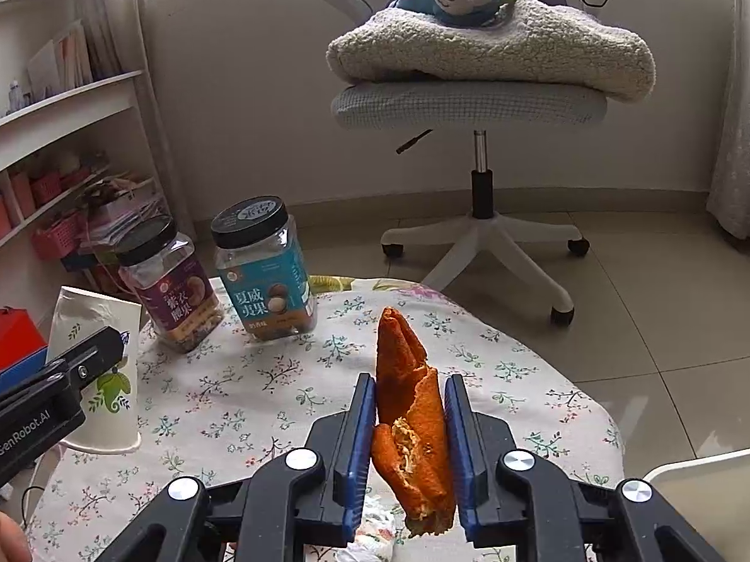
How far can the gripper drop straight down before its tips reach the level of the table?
I'd estimate 19.9 cm.
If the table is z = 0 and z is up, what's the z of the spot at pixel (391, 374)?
Its height is 21.7 cm.
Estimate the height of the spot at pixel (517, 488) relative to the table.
Its height is 22.6 cm.
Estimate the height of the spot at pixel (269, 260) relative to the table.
It's 11.1 cm up.
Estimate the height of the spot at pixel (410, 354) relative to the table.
Its height is 21.9 cm.
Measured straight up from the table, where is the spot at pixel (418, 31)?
Its height is 32.9 cm.
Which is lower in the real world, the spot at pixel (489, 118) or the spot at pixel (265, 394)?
The spot at pixel (265, 394) is lower.
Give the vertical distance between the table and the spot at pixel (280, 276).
Its height is 8.7 cm.
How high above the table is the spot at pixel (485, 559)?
Its height is 0.0 cm.
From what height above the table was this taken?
It's 30.5 cm up.
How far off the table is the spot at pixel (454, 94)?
Its height is 22.2 cm.
